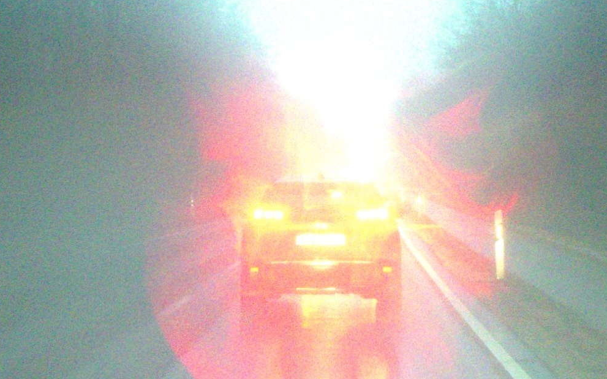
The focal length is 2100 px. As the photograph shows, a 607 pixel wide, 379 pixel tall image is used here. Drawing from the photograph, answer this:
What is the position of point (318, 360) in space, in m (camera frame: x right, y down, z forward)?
(0.16, 1.77, 21.79)

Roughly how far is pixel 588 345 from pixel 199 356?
411 cm

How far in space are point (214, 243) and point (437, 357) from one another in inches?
101

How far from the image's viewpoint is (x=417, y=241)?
21669 mm

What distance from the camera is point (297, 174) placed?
21.7 metres

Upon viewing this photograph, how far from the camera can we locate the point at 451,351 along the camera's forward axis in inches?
848

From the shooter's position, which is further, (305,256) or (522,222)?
(522,222)

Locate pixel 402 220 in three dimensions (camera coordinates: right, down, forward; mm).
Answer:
(1024, 314, 21687)

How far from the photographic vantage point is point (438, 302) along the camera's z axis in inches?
856

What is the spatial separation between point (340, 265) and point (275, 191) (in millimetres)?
1003

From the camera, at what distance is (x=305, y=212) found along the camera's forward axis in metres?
21.6

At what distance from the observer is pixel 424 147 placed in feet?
71.1

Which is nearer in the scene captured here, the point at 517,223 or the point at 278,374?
the point at 278,374

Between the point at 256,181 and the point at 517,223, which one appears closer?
the point at 256,181

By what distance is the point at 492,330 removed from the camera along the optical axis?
2063 cm

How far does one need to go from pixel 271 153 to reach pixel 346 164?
30.7 inches

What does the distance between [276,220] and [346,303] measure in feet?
3.73

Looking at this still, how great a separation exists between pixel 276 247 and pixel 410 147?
173 cm

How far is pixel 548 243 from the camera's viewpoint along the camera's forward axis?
3213 cm

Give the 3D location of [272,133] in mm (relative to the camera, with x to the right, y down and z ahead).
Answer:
(-321, -580, 21737)

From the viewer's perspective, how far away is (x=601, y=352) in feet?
61.7
